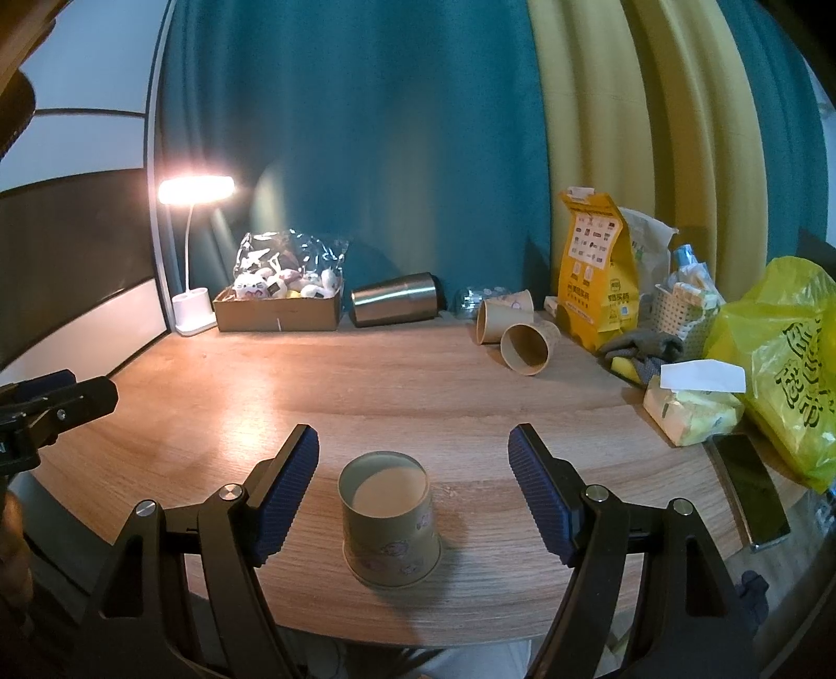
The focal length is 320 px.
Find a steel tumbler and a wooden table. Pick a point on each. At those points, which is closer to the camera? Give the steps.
Steel tumbler: pixel (397, 307), depth ≈ 57.3 cm
Wooden table: pixel (418, 382), depth ≈ 42.0 cm
Depths: 42.0 < 57.3
Closer to the camera: wooden table
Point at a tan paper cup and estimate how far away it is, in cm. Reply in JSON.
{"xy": [390, 520], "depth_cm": 14.9}
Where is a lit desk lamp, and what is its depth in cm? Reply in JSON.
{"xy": [193, 312], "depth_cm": 56.6}
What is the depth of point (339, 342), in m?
0.530
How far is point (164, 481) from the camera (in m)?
0.228
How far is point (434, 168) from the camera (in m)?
0.547
